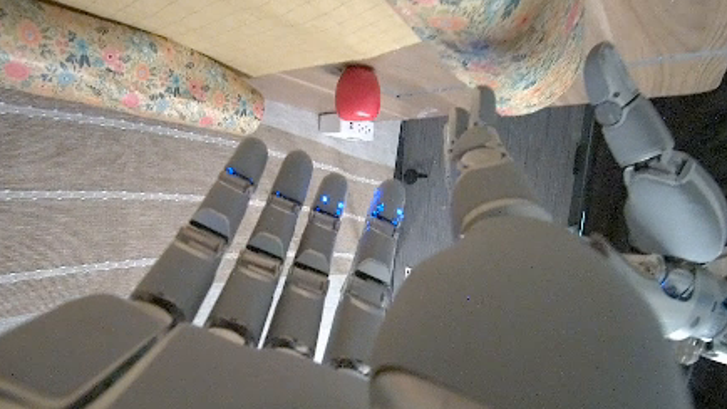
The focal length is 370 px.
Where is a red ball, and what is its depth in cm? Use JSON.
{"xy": [357, 99], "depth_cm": 57.3}
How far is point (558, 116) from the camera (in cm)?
160.3
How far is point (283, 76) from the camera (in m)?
0.638
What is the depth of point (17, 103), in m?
0.517
